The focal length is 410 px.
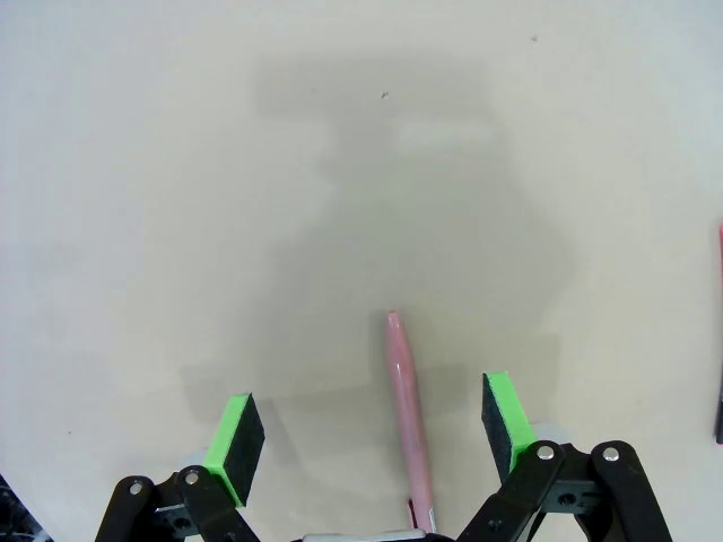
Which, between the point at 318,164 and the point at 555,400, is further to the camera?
the point at 555,400

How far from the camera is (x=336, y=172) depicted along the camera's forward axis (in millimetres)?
135

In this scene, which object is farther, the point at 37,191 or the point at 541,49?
the point at 37,191

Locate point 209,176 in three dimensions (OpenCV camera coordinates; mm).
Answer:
(-55, -37, 137)

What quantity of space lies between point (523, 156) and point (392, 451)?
13.0cm

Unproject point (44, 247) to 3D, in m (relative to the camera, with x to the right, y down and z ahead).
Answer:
(-0.147, -0.014, 0.149)

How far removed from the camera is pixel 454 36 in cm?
11.9

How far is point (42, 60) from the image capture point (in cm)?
12.3

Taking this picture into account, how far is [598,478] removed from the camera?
0.268 ft

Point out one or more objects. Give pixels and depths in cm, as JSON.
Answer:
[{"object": "pen", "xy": [403, 418], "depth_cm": 16.0}]

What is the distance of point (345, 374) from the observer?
0.16 metres

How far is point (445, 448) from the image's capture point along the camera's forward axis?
6.55 inches

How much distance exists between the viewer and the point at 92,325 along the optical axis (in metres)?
0.16

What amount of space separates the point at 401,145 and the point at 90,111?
0.12 m

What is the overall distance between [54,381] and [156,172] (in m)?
0.13

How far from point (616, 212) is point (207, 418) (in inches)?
7.50

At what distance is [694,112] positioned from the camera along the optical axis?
0.386 ft

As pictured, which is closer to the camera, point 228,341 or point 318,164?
point 318,164
